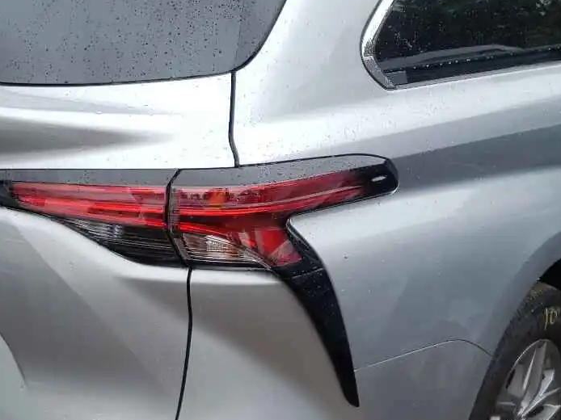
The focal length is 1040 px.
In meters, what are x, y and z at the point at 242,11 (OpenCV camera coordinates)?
(-0.07, -0.37, 1.94)

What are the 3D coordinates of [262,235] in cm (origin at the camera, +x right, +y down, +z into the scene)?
(-3, 5, 183)

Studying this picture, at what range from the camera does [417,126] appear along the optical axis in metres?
2.12

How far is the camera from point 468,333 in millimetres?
2211

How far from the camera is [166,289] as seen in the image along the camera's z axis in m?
1.82

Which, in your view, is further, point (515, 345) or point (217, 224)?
point (515, 345)

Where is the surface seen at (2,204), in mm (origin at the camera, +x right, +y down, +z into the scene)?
(-509, -9, 1893)

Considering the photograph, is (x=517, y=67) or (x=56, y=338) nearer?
(x=56, y=338)

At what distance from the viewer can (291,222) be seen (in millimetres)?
1861

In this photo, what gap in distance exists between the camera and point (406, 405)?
2.09 metres

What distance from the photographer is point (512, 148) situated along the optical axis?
2.38 metres

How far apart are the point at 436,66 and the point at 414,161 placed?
0.28 m

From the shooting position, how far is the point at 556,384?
2.83 m

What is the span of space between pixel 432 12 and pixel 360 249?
0.64m

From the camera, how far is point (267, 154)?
1.85 metres

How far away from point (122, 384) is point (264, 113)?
56cm

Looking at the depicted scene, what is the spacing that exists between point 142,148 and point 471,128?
79 centimetres

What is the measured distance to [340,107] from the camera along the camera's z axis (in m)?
2.00

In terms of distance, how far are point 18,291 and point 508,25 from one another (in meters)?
1.35

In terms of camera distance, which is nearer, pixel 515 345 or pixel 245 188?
pixel 245 188

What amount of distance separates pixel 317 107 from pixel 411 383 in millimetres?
587
